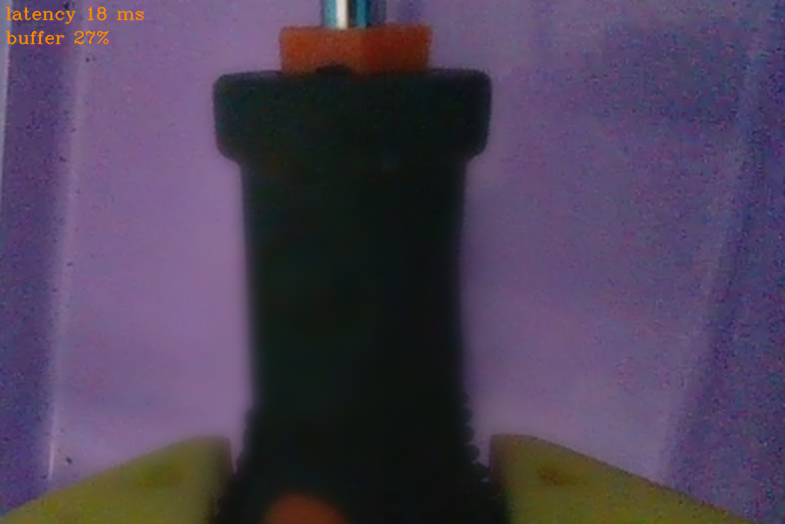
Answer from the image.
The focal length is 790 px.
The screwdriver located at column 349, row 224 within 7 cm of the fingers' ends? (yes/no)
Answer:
Yes
